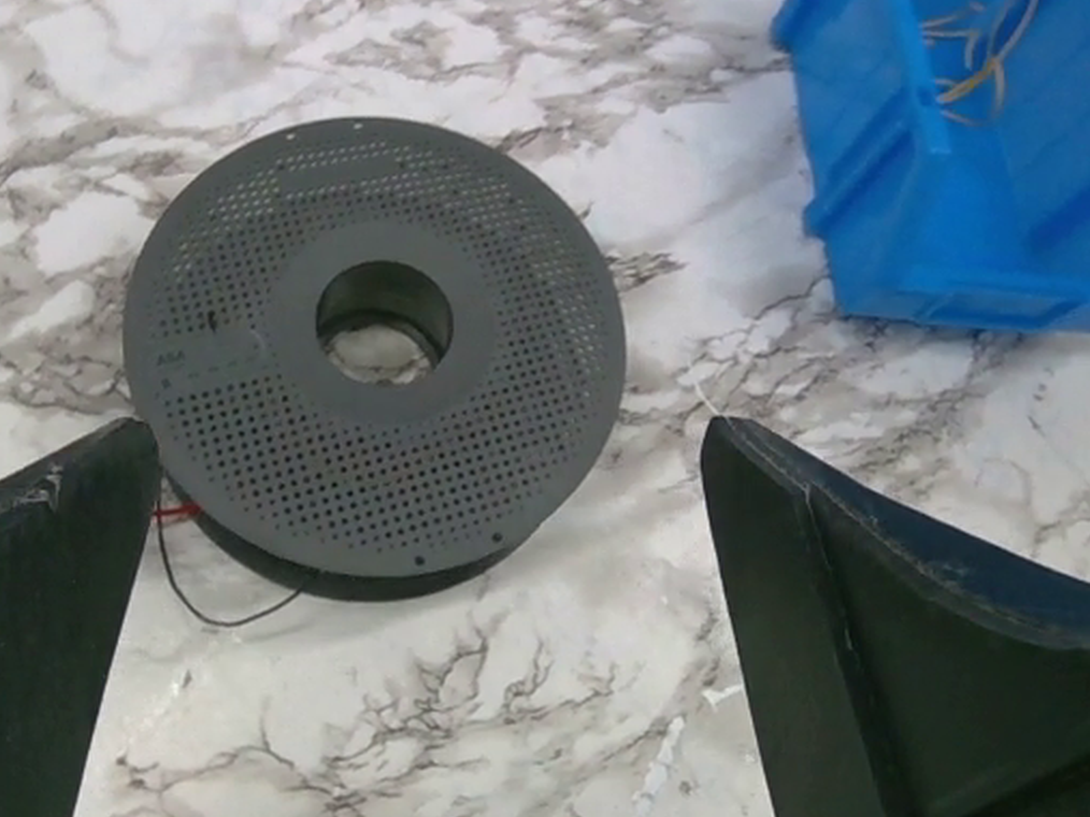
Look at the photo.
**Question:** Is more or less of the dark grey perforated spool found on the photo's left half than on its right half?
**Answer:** more

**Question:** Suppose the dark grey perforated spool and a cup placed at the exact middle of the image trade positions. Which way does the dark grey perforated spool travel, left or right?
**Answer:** right

